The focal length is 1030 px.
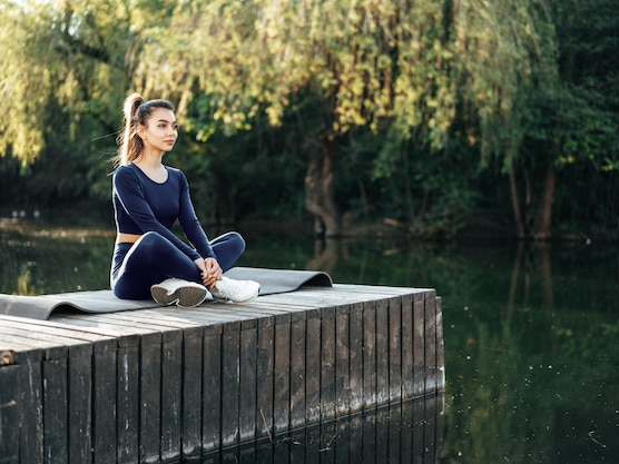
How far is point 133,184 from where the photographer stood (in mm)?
5288

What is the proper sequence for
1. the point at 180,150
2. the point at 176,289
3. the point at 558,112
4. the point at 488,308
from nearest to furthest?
the point at 176,289 → the point at 488,308 → the point at 558,112 → the point at 180,150

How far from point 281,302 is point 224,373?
89cm

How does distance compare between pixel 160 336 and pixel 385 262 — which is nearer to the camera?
pixel 160 336

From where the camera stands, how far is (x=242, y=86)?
17407 millimetres

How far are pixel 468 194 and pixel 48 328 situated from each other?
60.2ft

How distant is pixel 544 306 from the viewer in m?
10.2

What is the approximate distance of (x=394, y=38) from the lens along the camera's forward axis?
17945mm

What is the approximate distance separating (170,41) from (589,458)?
1356 centimetres

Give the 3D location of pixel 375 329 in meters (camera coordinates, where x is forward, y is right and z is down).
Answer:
(5.40, 0.35, 0.51)

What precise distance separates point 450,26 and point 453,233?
6502 mm

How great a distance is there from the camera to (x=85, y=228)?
82.7 ft

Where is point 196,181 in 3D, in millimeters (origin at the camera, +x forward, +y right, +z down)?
(26696, -2942, -1304)

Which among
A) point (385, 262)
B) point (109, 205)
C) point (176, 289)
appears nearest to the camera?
point (176, 289)

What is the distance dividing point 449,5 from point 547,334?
9.93 meters

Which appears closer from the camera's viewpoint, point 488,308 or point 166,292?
point 166,292

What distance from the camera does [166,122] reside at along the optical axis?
5.42m

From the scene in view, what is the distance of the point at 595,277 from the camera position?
13366mm

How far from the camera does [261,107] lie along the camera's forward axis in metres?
21.6

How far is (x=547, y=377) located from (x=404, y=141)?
1524 centimetres

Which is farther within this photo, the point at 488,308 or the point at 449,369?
the point at 488,308

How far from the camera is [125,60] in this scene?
19468 mm

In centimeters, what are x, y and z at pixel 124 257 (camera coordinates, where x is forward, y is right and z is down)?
(543, -98, 14)
